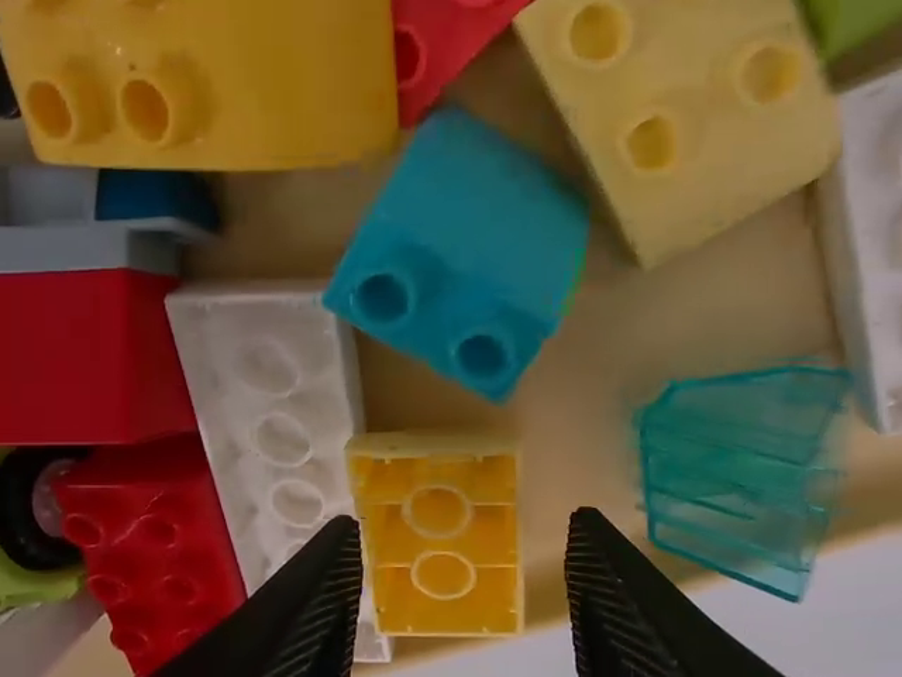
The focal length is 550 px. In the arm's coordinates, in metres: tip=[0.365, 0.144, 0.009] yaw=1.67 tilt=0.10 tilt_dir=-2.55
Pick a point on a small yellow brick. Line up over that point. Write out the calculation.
Small yellow brick: at (440, 542)
Spot straight below the gripper: (468, 498)
Error right in the image ≈ -0.006 m
Error up in the image ≈ -0.010 m
Image right, in the arm's axes = (cos(yaw), sin(yaw)) = (cos(1.67), sin(1.67)) = (-0.099, 0.995)
Image up, in the arm's axes = (-sin(yaw), cos(yaw)) = (-0.995, -0.099)
Move = error right * image right + error up * image up = -0.006 * (-0.099, 0.995) + (-0.010) * (-0.995, -0.099) = (0.011, -0.005) m
Goal = tip + move = (0.365, 0.144) + (0.011, -0.005) = (0.376, 0.139) m
Distance to move = sqrt(0.011^2 + (-0.005)^2) = 0.012 m
Lined up to begin with (within 0.02 m)? 0.012 < 0.02, so yes
